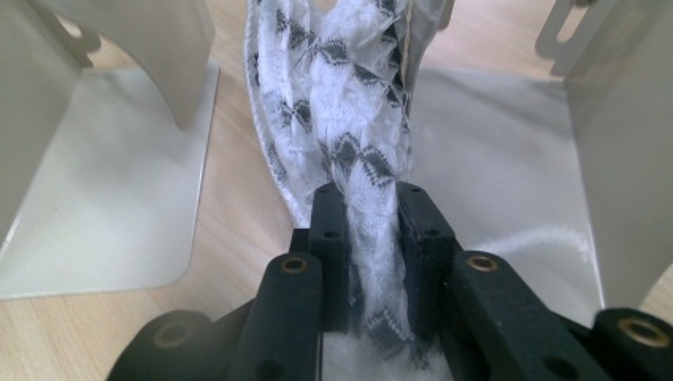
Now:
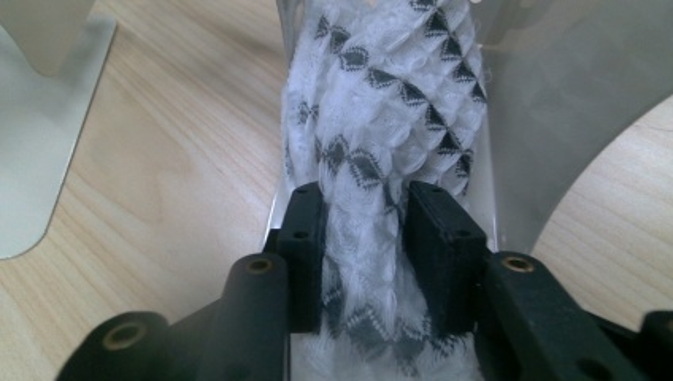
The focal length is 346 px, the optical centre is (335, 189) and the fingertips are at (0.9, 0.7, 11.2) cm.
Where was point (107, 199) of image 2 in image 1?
[235, 234]
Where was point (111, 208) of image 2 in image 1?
[240, 243]
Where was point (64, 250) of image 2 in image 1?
[207, 280]
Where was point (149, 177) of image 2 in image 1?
[268, 213]
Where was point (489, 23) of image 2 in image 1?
[576, 57]
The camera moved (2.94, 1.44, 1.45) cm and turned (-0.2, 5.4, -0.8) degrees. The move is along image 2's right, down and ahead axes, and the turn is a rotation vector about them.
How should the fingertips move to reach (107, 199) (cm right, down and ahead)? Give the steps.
Match in image 1: (235, 234)
Lens distortion: small
Corrected for the turn = (235, 234) rotated by (0.2, -5.4, 0.8) degrees = (198, 233)
Disparity in x = 198 - 107 = 91 px
Pixels from centre = 198 - 335 = -137 px
Depth = (focal length * move right - pixels from centre * move ahead) / disparity = (346 * 2.94 - (-137) * 1.45) / 91 = (1017.24 - (-198.65)) / 91 = 1215.89 / 91 = 13.4 cm
Right of the camera = (x - centre x) * depth / focal length = (107 - 335) * 13.4 / 346 = -8.8 cm
Down from the camera = (y - centre y) * depth / focal length = (199 - 189) * 13.4 / 346 = 0.4 cm
From the fingertips = (right, down, depth) - fingertips = (-8.8, 0.4, 13.4) - (0.9, 0.7, 11.2) = (-9.7, -0.3, 2.2) cm
Between the fingers? no
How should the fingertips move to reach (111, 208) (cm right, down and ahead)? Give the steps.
Match in image 1: (240, 243)
Lens distortion: small
Corrected for the turn = (240, 243) rotated by (0.2, -5.4, 0.8) degrees = (203, 242)
Disparity in x = 203 - 111 = 92 px
Pixels from centre = 203 - 335 = -132 px
Depth = (focal length * move right - pixels from centre * move ahead) / disparity = (346 * 2.94 - (-132) * 1.45) / 92 = (1017.24 - (-191.4)) / 92 = 1208.64 / 92 = 13.1 cm
Right of the camera = (x - centre x) * depth / focal length = (111 - 335) * 13.1 / 346 = -8.5 cm
Down from the camera = (y - centre y) * depth / focal length = (208 - 189) * 13.1 / 346 = 0.7 cm
From the fingertips = (right, down, depth) - fingertips = (-8.5, 0.7, 13.1) - (0.9, 0.7, 11.2) = (-9.4, 0.0, 1.9) cm
Between the fingers? no
